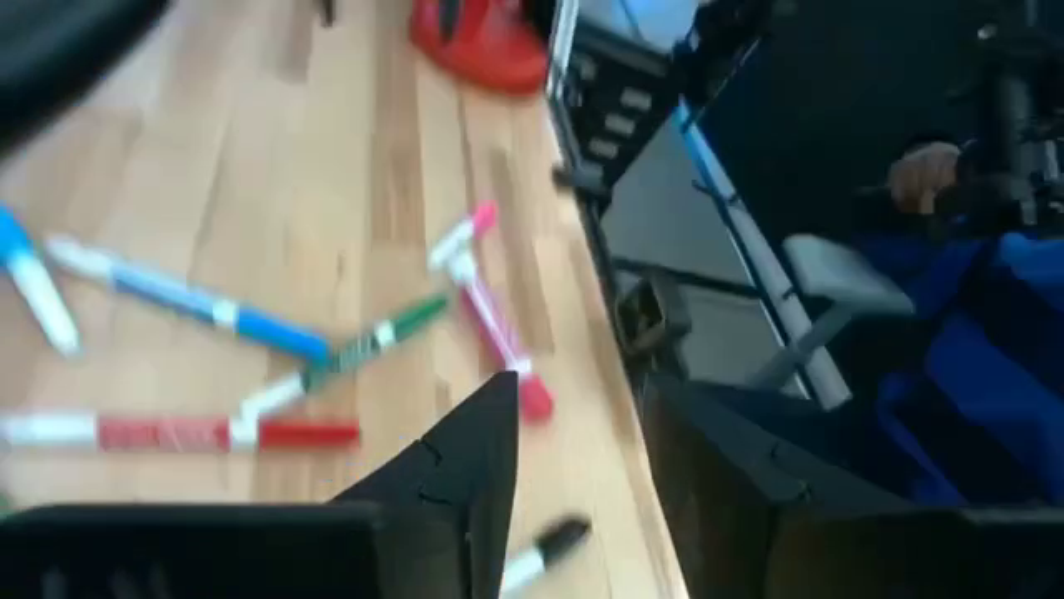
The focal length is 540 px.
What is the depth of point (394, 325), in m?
0.313
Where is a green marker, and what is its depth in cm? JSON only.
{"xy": [396, 330], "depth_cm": 31.2}
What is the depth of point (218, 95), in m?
0.367
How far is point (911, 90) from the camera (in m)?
1.837
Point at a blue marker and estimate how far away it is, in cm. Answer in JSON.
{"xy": [97, 265], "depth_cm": 26.0}
